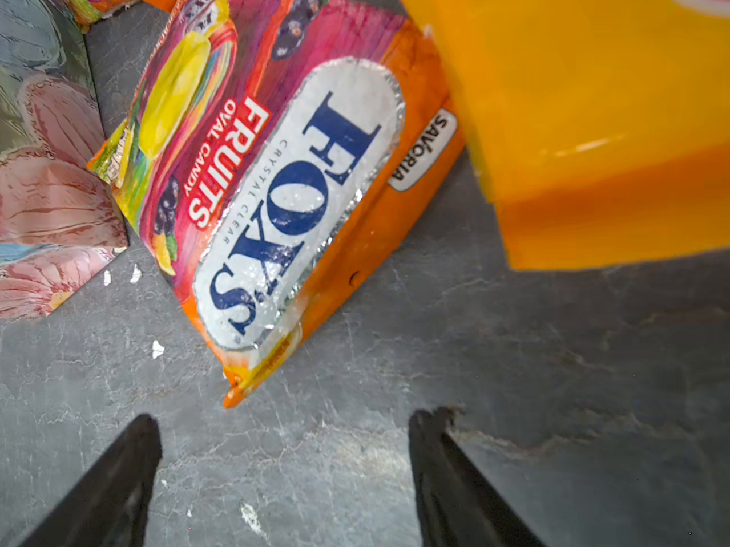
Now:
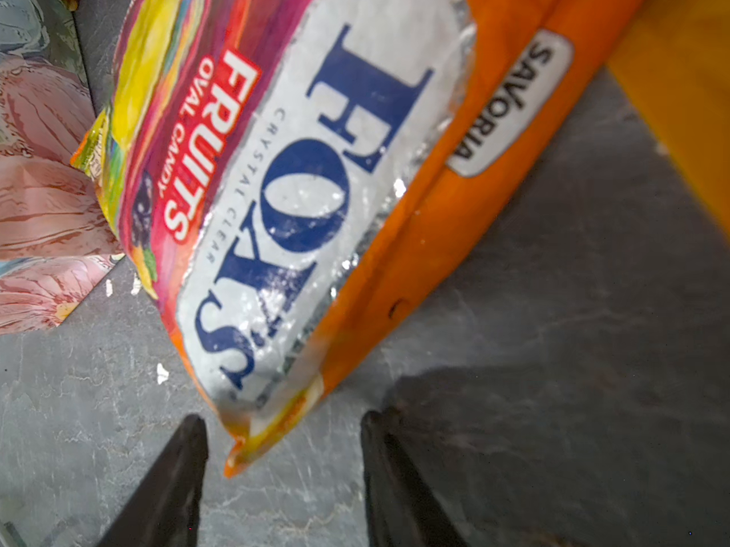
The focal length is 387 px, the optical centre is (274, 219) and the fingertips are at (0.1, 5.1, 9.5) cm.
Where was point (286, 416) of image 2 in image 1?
[274, 356]
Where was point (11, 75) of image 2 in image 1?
[37, 88]
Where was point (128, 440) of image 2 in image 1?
[118, 411]
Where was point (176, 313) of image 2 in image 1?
[193, 283]
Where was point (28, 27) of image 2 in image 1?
[49, 47]
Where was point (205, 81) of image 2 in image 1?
[228, 115]
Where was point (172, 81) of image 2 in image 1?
[200, 112]
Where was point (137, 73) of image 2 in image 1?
[167, 102]
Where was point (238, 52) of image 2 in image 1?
[255, 99]
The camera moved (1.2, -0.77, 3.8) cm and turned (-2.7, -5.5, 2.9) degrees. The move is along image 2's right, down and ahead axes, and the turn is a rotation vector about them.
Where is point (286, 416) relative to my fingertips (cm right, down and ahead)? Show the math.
Match in image 1: (274, 356)
Lens distortion: small
Without the rotation = (274, 356) rotated by (2.7, 5.5, -2.9) degrees = (317, 335)
Parallax in y = 335 - 416 = -81 px
Pixels from centre = 335 - 219 = 116 px
Depth = (focal length * move down - pixels from centre * move ahead) / parallax = (387 * (-0.77) - 116 * 3.8) / (-81) = (-297.99 - 440.8) / (-81) = -738.79 / (-81) = 9.1 cm
Right of the camera ~ 0.3 cm
Down from the camera ~ 4.3 cm
Offset = (right, down, depth) - fingertips = (0.3, 4.3, 9.1) - (0.1, 5.1, 9.5) = (0.2, -0.8, -0.4) cm
Between the fingers? yes
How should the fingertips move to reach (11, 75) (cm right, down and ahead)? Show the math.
Match in image 1: (37, 88)
Lens distortion: small
Without the rotation = (37, 88) rotated by (2.7, 5.5, -2.9) degrees = (76, 86)
Parallax in x = 76 - 11 = 65 px
Pixels from centre = 76 - 274 = -198 px
Depth = (focal length * move right - pixels from centre * move ahead) / parallax = (387 * 1.2 - (-198) * 3.8) / 65 = (464.4 - (-752.4)) / 65 = 1216.8 / 65 = 18.7 cm
Right of the camera ~ -12.7 cm
Down from the camera ~ -6.5 cm
Offset = (right, down, depth) - fingertips = (-12.7, -6.5, 18.7) - (0.1, 5.1, 9.5) = (-12.8, -11.6, 9.2) cm
Between the fingers? no
